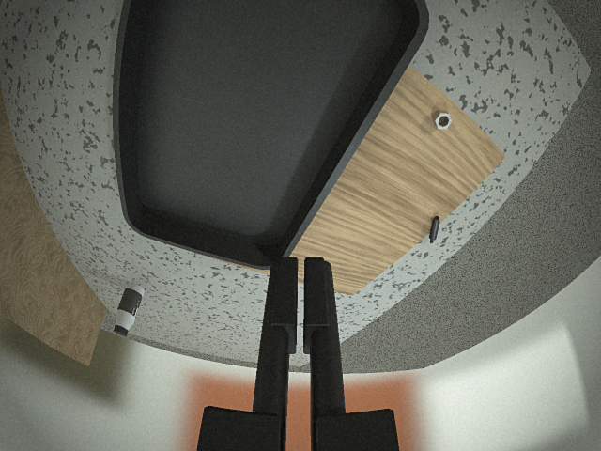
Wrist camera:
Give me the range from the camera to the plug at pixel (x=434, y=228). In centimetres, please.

28 centimetres

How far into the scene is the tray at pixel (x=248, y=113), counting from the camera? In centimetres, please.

19 centimetres

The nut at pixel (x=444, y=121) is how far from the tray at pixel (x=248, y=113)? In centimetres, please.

18 centimetres

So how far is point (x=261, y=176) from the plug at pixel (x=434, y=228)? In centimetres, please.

22 centimetres

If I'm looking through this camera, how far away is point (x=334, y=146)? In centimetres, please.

21 centimetres

